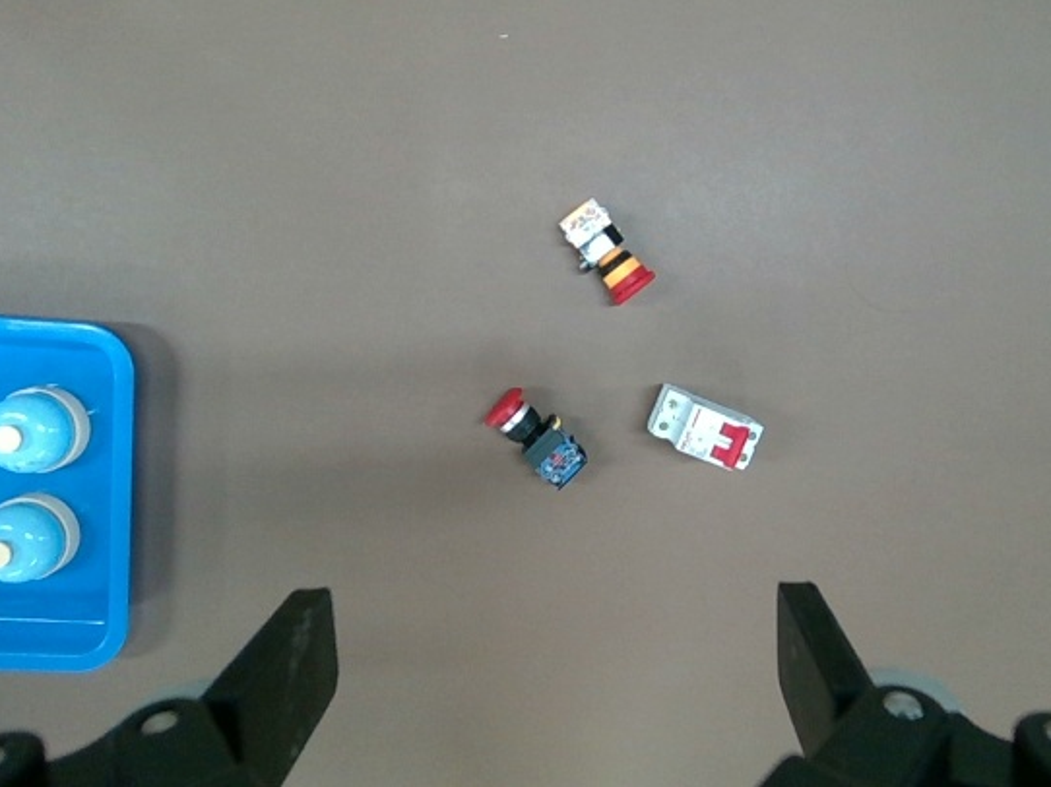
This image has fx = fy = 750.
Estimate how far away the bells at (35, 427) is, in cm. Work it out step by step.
True size ~ 6.0 cm
Edge pixels: (35, 388), (35, 472)
Apparent size = 472 - 388 = 84 px
Distance = focal length * true size / apparent size = 750 * 6.0 / 84 = 53.6 cm
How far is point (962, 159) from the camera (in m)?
0.59
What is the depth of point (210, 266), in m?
0.57
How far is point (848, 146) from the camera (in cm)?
58.3
